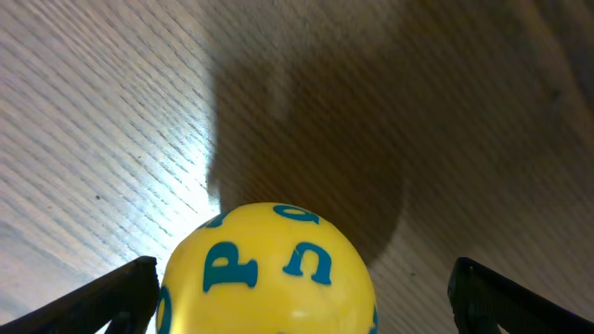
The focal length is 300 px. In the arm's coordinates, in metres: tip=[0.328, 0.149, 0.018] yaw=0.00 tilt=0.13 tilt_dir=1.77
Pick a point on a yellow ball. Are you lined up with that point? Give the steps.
Yellow ball: pixel (266, 275)
Spot straight below the gripper: (300, 225)
Gap right in the picture ≈ -0.007 m
Gap up in the picture ≈ 0.015 m, ignoring height (the point only appears below the landing spot because of the viewpoint)
Picture right, in the arm's axes = (cos(yaw), sin(yaw)) = (cos(0.00), sin(0.00)) = (1.000, 0.000)
Picture up, in the arm's axes = (-sin(yaw), cos(yaw)) = (0.000, 1.000)
Move = gap right × picture right + gap up × picture up = -0.007 × (1.000, 0.000) + 0.015 × (0.000, 1.000) = (-0.007, 0.015) m
Goal = tip + move = (0.328, 0.149) + (-0.007, 0.015) = (0.321, 0.164) m
Length of the move = √((-0.007)² + 0.015²) = 0.017 m
Lined up (within 0.02 m)? 0.017 < 0.02, so yes
